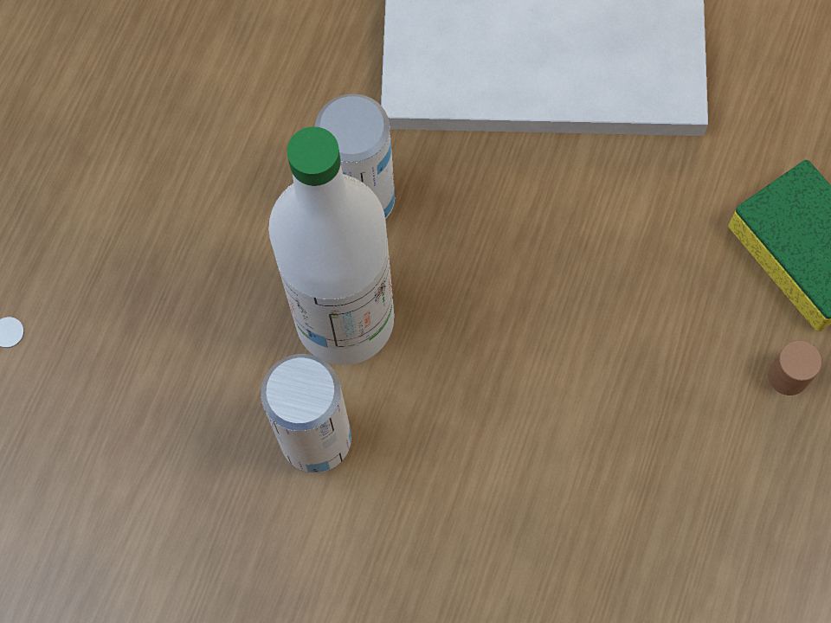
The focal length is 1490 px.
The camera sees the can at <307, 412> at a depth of 98 centimetres.
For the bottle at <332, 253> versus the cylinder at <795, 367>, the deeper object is the cylinder.
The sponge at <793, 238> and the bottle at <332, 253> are 38 centimetres apart.
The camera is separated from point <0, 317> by 115 centimetres.
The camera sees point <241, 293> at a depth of 115 centimetres.
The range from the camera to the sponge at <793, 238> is 112 centimetres.
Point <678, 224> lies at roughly 116 centimetres from the camera.
